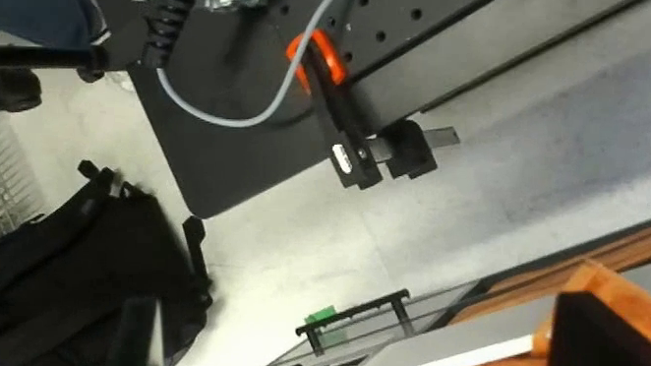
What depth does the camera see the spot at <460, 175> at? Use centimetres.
Somewhere near 123.1 cm.
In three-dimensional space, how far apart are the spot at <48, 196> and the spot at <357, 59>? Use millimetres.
Around 1353 mm, point to point.
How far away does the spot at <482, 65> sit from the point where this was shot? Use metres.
0.459 m, roughly.
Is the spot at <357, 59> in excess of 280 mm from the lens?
yes
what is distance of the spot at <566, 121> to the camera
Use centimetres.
About 115.7 cm from the camera.
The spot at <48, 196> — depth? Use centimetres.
About 165.0 cm.
